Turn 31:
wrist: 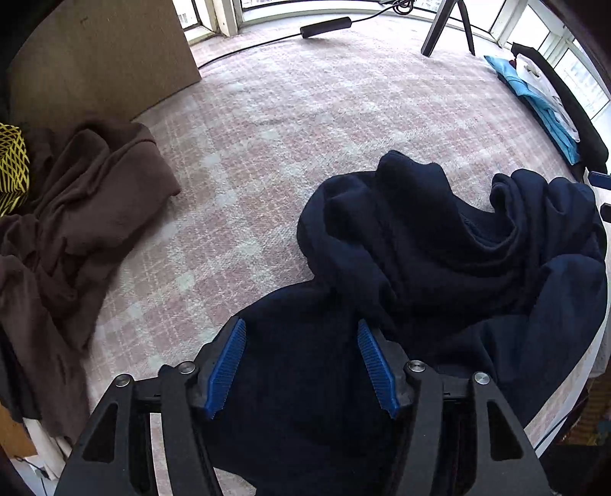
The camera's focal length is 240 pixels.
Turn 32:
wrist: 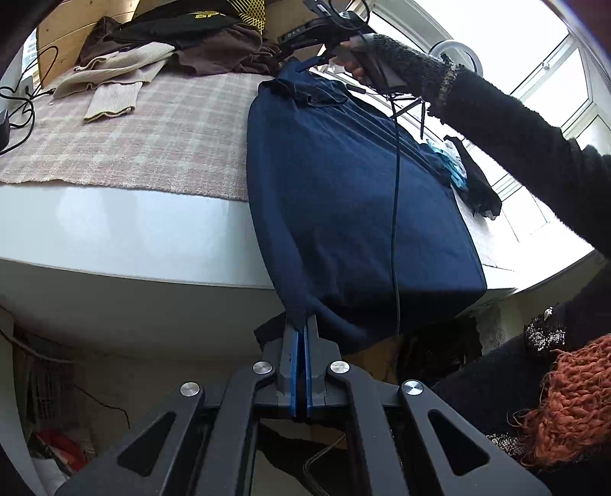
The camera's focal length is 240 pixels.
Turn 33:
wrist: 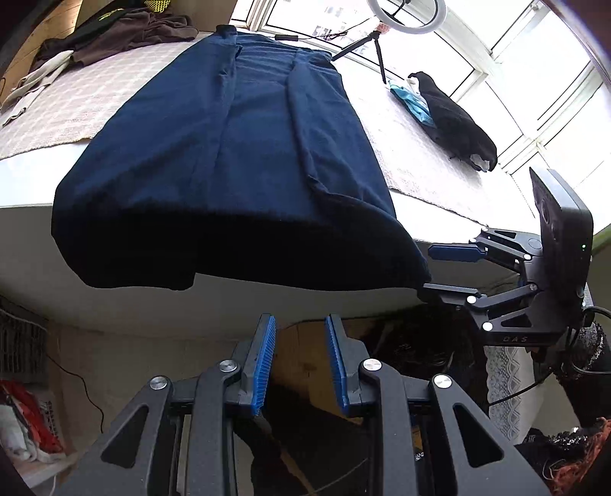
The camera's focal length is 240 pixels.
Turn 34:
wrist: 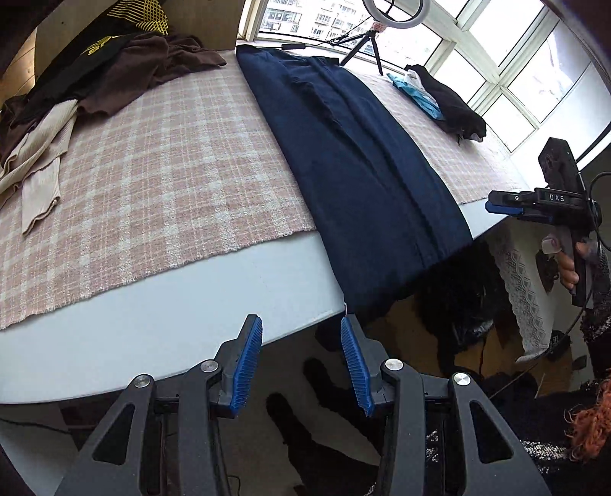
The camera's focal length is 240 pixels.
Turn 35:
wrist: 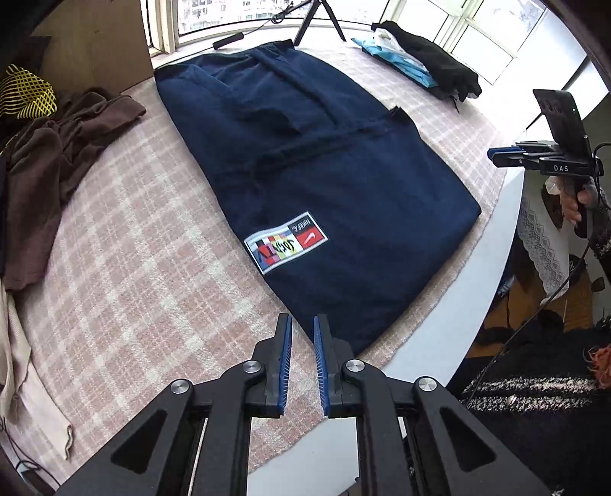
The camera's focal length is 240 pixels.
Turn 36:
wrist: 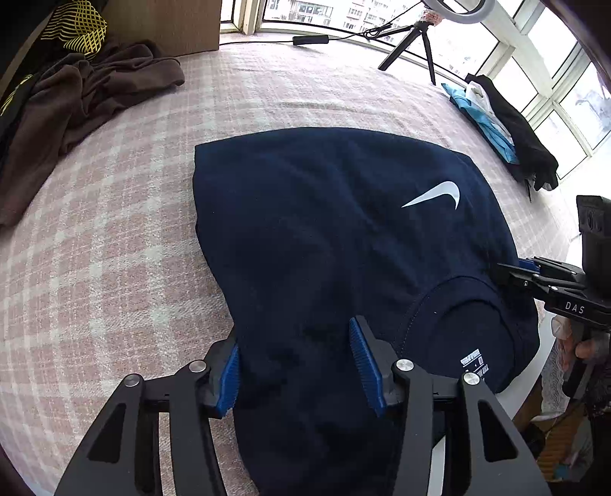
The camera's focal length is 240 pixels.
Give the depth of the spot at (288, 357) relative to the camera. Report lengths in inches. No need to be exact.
4 inches
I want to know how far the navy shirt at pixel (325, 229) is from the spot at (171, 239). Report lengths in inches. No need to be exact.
3 inches
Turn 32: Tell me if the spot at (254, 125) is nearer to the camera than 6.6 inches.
nope
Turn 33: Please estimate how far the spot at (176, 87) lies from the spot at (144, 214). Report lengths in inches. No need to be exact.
7 inches
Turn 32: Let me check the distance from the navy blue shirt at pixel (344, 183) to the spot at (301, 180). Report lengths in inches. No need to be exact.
2 inches
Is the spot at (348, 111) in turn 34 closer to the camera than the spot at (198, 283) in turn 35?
nope
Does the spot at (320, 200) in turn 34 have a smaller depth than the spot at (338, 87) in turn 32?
yep
